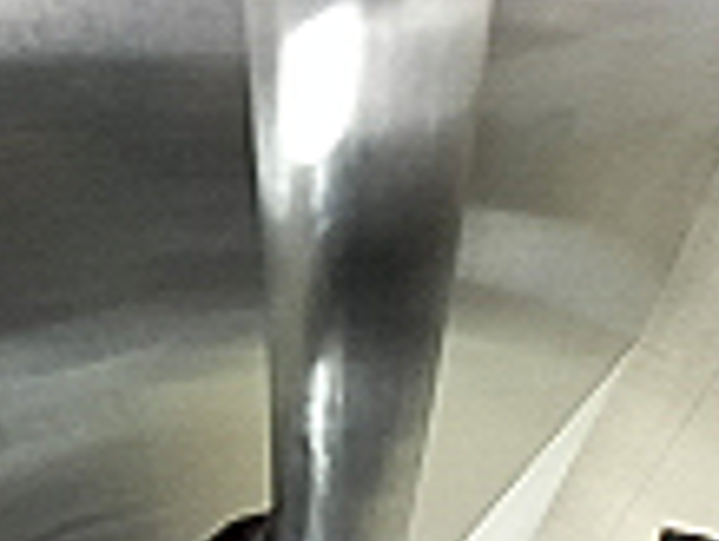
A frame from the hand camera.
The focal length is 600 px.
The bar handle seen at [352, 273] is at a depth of 9.6 cm.
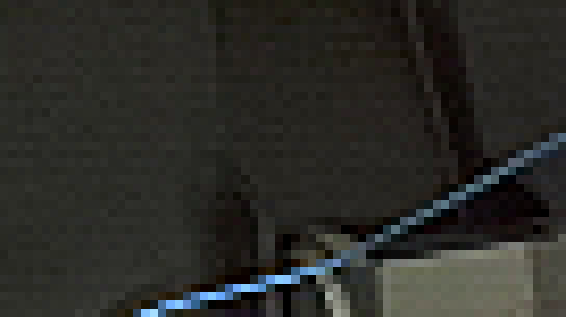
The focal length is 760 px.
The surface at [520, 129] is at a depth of 56.8 cm.
